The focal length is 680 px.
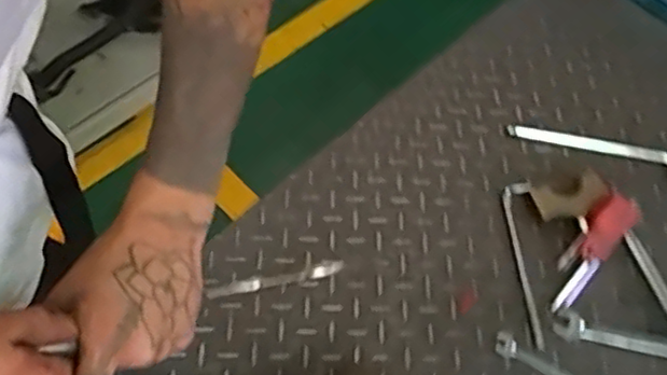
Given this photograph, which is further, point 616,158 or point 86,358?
point 616,158

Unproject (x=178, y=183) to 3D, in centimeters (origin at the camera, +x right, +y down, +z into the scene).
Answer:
(-9.8, -0.2, 42.8)

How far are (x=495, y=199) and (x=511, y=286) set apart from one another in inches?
4.59

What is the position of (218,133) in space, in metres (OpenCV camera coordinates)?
(-0.074, -0.035, 0.436)

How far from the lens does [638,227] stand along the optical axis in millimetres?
833

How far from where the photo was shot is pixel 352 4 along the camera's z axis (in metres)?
1.963

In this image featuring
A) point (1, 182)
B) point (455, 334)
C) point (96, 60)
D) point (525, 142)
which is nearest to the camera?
point (1, 182)

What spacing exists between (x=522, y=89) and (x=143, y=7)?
39.59 inches

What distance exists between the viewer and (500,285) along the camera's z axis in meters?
0.799

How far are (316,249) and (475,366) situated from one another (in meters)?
0.220

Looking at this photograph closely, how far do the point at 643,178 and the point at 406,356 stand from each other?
40.1 centimetres

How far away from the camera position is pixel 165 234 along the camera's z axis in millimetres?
431

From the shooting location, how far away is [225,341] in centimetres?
72.9

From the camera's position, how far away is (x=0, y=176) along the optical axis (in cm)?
42.6

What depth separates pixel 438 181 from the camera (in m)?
0.867

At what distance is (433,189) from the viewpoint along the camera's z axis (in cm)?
86.1

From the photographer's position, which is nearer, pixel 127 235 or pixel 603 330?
pixel 127 235

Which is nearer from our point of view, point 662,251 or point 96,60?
point 662,251

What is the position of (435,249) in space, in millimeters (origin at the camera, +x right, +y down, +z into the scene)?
(122, 74, 819)

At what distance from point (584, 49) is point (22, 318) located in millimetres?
845

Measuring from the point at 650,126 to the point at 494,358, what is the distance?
15.89 inches

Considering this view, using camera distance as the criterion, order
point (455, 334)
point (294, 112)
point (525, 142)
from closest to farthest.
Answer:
point (455, 334), point (525, 142), point (294, 112)

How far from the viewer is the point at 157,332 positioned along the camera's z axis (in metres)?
0.408
